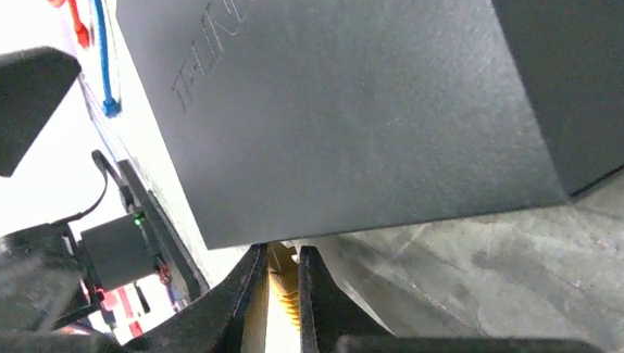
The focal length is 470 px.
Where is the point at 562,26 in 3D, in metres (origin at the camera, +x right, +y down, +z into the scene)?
(0.024, -0.015, 0.046)

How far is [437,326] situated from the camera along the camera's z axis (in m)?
0.113

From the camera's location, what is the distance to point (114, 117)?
1.557 ft

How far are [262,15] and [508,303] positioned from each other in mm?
70

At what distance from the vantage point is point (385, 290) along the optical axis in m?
0.128

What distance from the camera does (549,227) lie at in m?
0.077

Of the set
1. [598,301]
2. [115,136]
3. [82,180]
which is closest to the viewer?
[598,301]

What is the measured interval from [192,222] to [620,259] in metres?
0.284

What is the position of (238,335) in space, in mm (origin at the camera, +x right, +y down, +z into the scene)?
(-13, 27, 80)

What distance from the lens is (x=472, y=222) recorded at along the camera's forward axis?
0.091 meters

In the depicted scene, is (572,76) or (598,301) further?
(598,301)

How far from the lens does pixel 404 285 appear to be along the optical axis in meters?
0.119

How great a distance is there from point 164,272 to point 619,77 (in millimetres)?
433

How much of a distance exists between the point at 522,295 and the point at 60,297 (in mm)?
116

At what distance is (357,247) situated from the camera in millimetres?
134

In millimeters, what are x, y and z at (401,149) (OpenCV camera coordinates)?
(11, -3, 61)

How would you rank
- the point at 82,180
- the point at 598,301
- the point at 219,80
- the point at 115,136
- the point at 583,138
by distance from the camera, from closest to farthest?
the point at 583,138
the point at 598,301
the point at 219,80
the point at 115,136
the point at 82,180

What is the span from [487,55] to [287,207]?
62mm

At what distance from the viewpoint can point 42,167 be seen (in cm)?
66.1

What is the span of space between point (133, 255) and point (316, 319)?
37.6cm

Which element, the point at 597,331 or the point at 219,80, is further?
the point at 219,80

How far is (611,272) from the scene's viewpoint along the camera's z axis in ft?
0.230

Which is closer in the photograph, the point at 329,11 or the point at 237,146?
the point at 329,11
